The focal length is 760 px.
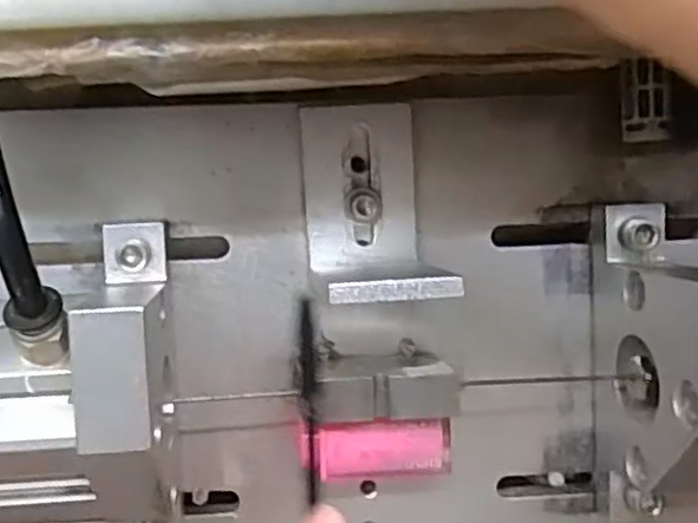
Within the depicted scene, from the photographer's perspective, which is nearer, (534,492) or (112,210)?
(112,210)

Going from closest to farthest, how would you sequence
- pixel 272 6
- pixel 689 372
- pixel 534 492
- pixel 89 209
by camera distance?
pixel 272 6
pixel 689 372
pixel 89 209
pixel 534 492

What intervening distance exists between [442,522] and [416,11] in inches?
7.12

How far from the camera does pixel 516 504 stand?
0.280 m

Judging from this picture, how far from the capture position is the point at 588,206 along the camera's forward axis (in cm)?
27.4

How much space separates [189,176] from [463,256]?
0.099 meters

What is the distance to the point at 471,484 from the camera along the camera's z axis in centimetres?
27.7

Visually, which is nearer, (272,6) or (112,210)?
(272,6)

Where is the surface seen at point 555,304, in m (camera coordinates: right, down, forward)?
(0.071, 0.015, 0.276)

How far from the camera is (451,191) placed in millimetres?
267

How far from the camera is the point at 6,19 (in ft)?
0.545

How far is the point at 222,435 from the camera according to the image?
0.872 ft

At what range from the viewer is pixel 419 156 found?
263 mm

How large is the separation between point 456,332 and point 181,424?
0.101 meters

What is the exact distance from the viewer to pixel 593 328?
0.278m

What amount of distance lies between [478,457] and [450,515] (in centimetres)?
2.3

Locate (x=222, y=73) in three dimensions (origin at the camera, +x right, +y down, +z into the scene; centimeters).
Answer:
(-3.2, -4.7, 18.4)

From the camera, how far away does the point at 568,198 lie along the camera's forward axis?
0.896ft

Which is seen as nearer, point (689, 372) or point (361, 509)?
point (689, 372)

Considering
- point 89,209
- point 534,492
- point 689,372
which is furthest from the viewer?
point 534,492

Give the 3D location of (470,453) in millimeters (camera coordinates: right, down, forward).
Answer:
(42, 68, 277)

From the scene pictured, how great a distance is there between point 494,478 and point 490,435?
15mm

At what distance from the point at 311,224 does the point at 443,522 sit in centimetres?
11.5
